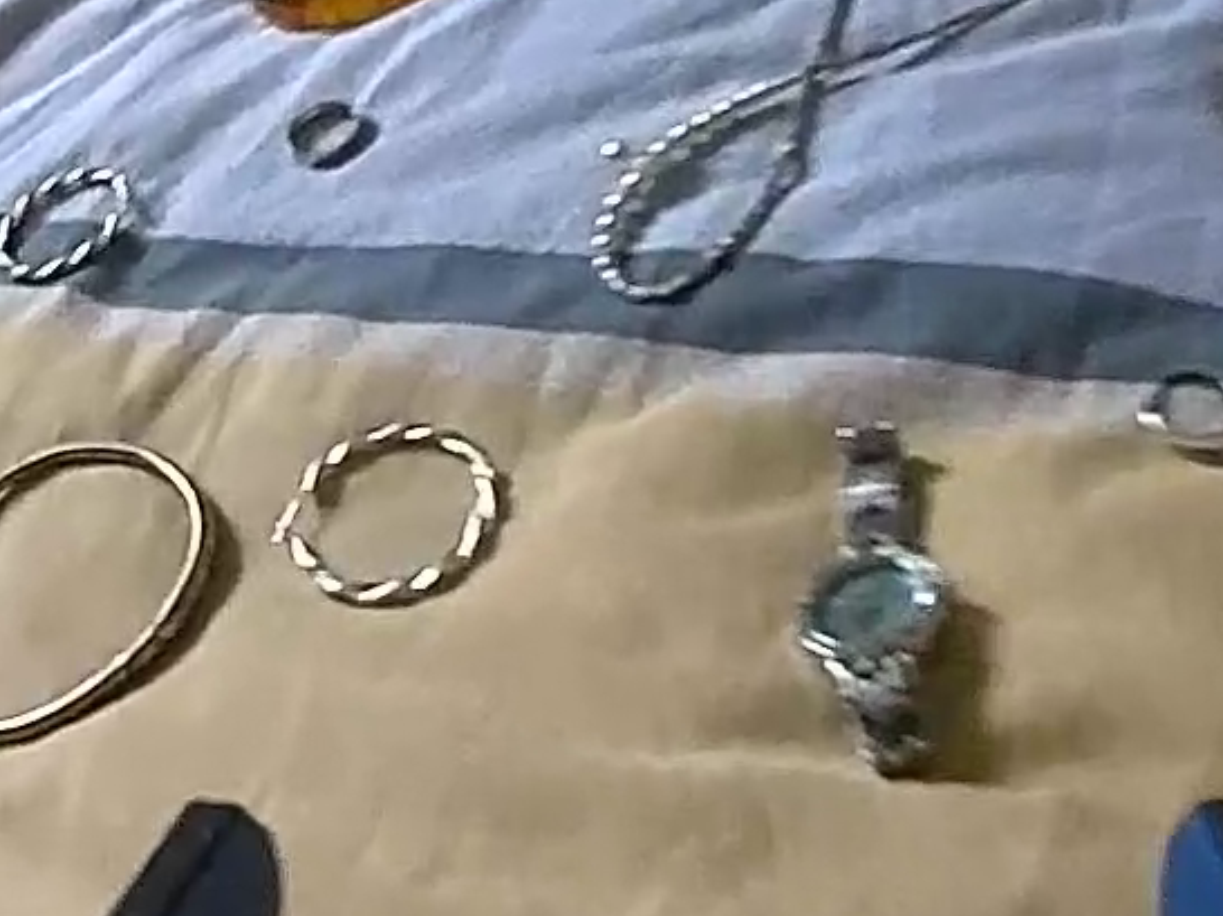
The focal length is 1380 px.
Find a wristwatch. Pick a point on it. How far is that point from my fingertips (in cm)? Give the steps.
Where the fingertips would meet: at (736, 820), depth ~ 12.9 cm
Wristwatch: at (874, 610), depth ~ 21.5 cm
Forward = object depth - fingertip depth = 21.5 - 12.9 = 8.6 cm
Right of the fingertips ~ 2.2 cm
Down from the fingertips ~ -1.0 cm
Straight-line distance = sqrt(forward**2 + right**2 + down**2) = sqrt(8.6**2 + 2.2**2 + (-1.0)**2) = 8.9 cm
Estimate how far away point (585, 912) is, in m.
0.181
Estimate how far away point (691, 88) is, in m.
0.317
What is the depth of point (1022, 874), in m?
0.179
